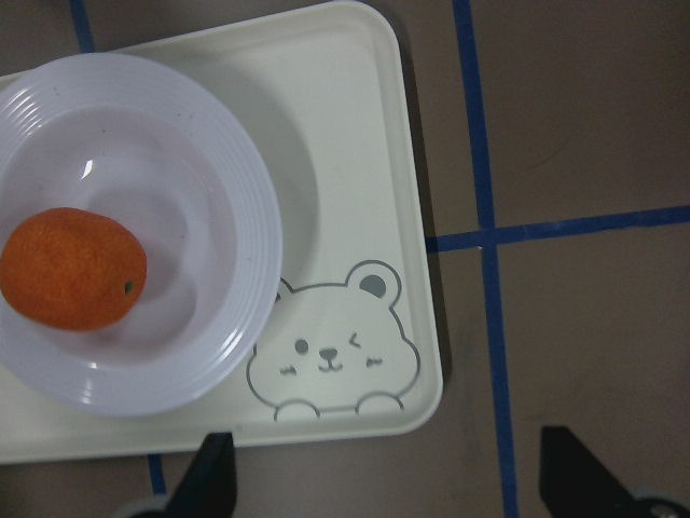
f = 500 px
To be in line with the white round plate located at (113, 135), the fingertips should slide 6.1 in to the left.
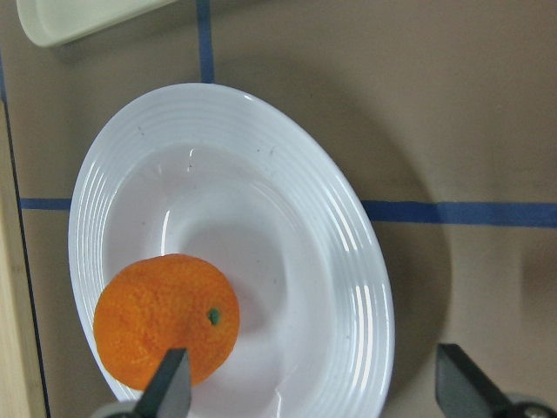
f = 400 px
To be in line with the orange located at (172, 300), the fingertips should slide 2.5 in to the left.
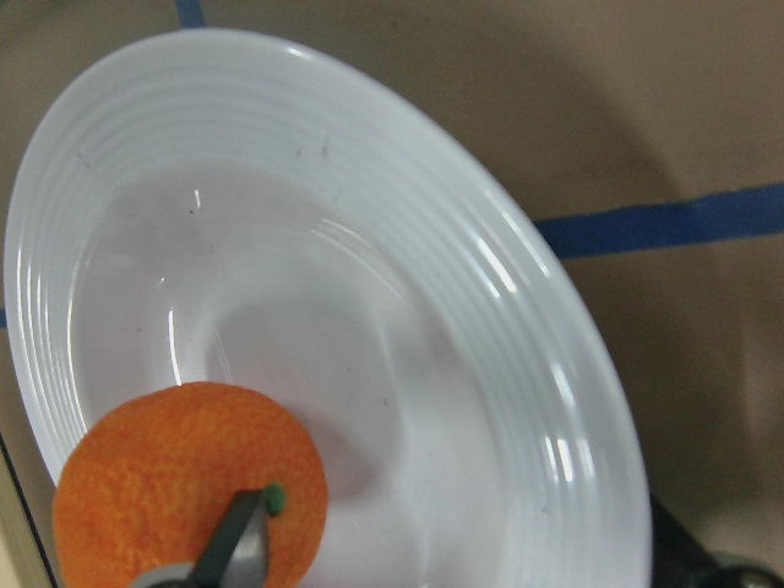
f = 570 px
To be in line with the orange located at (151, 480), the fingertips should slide 2.7 in to the left.
